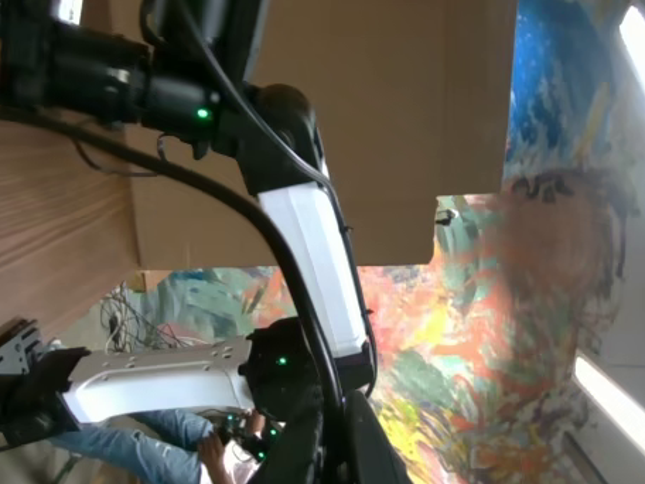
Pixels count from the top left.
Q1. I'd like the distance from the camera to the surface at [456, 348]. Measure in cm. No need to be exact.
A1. 294 centimetres.

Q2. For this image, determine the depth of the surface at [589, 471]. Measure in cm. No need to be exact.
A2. 315 centimetres.

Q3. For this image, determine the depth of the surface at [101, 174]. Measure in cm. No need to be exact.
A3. 86 centimetres.

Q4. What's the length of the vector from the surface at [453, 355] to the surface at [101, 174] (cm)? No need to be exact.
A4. 260 centimetres.

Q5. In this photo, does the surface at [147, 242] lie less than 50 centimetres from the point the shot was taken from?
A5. No.

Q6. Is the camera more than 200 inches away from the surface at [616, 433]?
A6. No.

